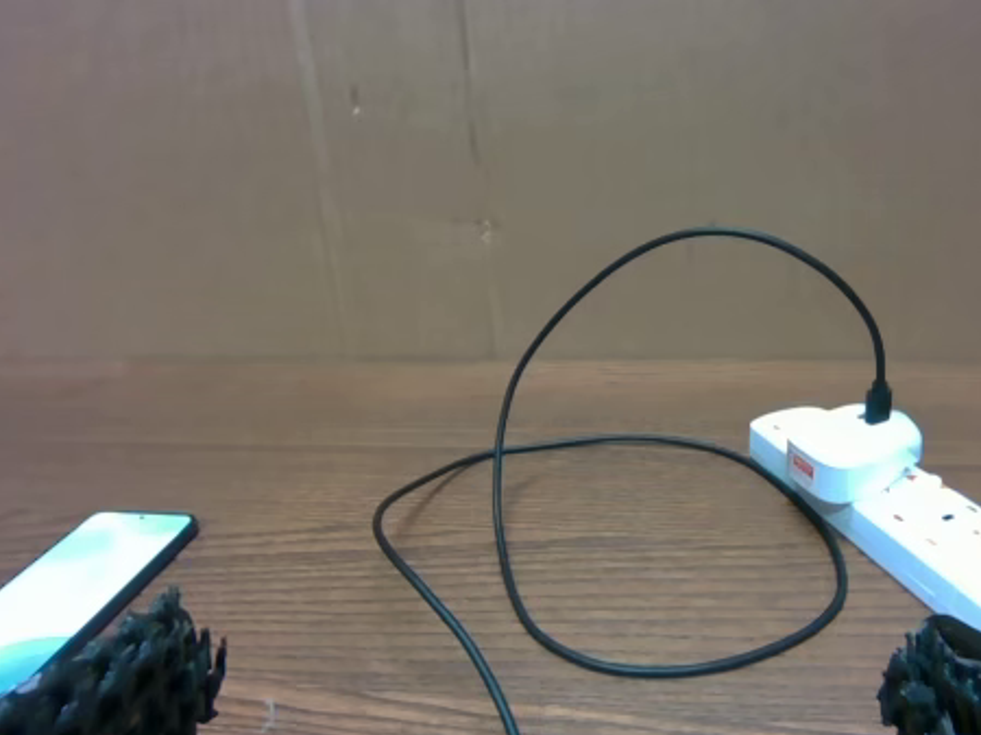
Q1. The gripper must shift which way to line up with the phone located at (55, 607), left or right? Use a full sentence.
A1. Relative to the end effector, the phone located at (55, 607) falls on the left.

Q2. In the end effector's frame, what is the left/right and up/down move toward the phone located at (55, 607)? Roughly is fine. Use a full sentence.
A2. In the tool frame, pointing the fingers straight at the phone located at (55, 607) calls for a shift of 27 cm left and 19 cm down.

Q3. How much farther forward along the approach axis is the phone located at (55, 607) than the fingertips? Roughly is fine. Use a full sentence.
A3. The phone located at (55, 607) lies ahead of the gripper tips, along the gripper axis, by 21 cm.

